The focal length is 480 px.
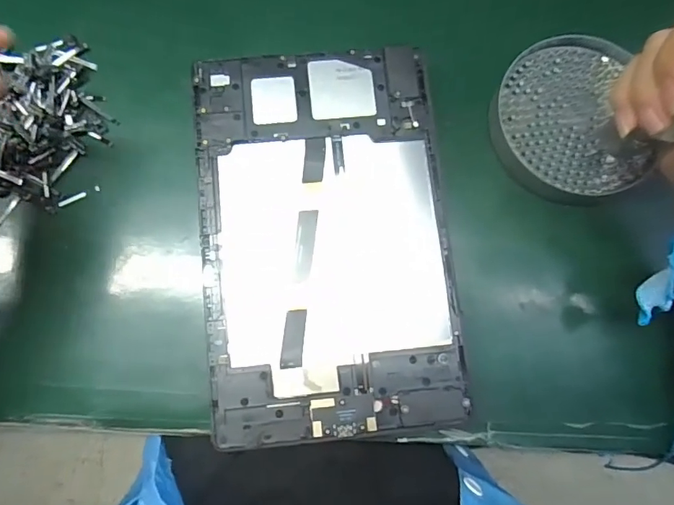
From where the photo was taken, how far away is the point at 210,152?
0.977 feet

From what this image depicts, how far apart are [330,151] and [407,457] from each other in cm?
28.5

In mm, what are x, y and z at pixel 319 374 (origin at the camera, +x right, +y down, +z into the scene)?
(-10, 72, 279)

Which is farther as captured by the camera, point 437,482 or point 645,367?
point 437,482

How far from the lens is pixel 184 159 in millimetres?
326

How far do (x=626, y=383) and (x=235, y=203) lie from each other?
0.937 ft

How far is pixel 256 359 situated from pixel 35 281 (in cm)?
16.0

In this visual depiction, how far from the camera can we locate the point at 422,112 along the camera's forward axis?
12.14 inches

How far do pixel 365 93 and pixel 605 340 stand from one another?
0.770 feet

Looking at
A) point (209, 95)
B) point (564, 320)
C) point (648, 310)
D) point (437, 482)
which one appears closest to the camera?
point (648, 310)

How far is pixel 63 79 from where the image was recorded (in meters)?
0.321

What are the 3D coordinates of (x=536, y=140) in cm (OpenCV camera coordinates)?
(13.5, -7.6, 32.6)

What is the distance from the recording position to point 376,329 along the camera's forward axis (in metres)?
0.286

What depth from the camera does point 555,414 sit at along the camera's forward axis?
12.15 inches

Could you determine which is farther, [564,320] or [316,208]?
[564,320]

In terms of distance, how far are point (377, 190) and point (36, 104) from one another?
0.760ft

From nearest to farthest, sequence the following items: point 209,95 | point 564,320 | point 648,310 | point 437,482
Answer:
point 648,310 → point 209,95 → point 564,320 → point 437,482

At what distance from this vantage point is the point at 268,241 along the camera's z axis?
0.293 metres

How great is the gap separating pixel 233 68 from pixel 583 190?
0.244m

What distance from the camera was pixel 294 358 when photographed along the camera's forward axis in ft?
0.917

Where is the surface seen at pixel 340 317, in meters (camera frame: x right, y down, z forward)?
(0.002, 0.039, 0.287)

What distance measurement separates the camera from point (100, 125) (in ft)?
1.057
